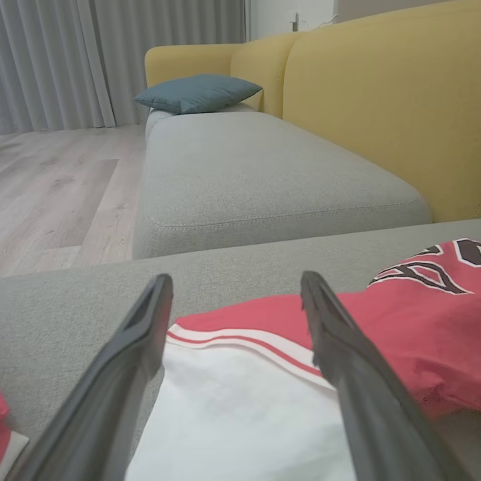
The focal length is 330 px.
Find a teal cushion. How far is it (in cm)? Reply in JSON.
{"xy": [197, 92], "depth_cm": 150.6}
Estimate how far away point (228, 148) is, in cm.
81.1
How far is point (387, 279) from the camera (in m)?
0.21
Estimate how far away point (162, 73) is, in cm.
246.3
